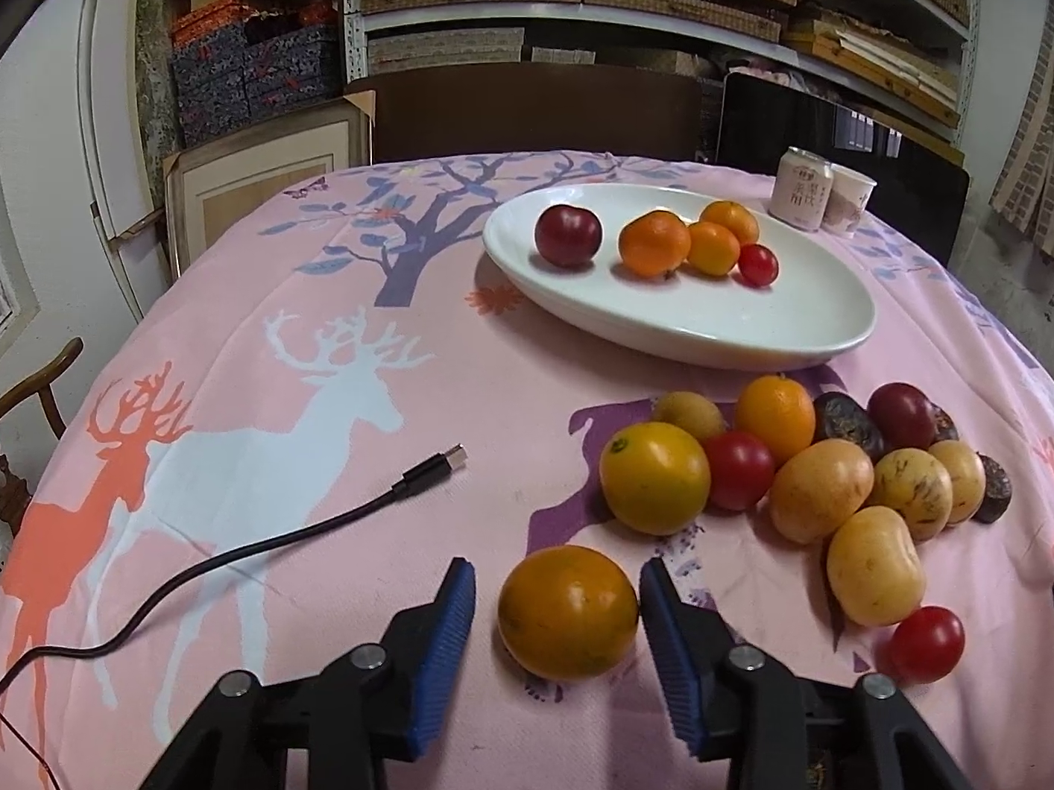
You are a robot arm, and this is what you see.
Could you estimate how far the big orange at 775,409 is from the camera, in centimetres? 16.1
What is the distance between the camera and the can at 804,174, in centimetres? 37.1
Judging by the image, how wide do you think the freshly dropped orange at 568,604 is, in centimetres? 3.6
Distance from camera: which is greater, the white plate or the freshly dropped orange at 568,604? white plate
